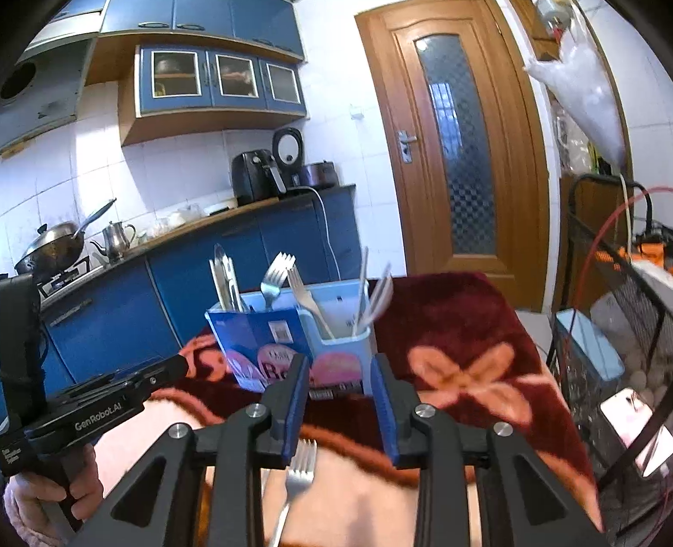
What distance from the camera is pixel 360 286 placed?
0.916 ft

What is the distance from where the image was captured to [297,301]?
0.28 m

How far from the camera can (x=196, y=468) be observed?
2.23 inches

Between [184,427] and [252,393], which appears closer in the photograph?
[184,427]

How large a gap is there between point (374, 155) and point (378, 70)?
54.1 centimetres

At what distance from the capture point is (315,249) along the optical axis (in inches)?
51.36

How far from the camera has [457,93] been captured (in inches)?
40.52

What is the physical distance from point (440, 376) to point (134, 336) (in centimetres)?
77.7

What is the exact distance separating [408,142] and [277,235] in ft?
2.82

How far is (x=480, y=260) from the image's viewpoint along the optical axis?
4.320ft

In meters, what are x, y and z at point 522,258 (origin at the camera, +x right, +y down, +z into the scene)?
(1.005, -0.100, 1.175)

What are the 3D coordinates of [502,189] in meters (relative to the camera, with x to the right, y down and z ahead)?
(0.849, -0.452, 1.118)

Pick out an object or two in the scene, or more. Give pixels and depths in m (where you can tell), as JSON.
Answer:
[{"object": "holder", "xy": [294, 335], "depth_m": 0.248}, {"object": "blue kitchen counter", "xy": [242, 250], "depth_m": 0.935}, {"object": "black wire rack", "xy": [617, 322]}, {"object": "metal fork", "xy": [296, 477], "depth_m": 0.177}]

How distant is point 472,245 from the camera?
4.343ft

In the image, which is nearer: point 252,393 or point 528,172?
point 252,393

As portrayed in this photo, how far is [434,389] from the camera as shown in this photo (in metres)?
0.27

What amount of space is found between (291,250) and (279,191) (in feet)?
1.01

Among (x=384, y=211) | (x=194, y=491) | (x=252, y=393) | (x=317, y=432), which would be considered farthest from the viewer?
(x=384, y=211)
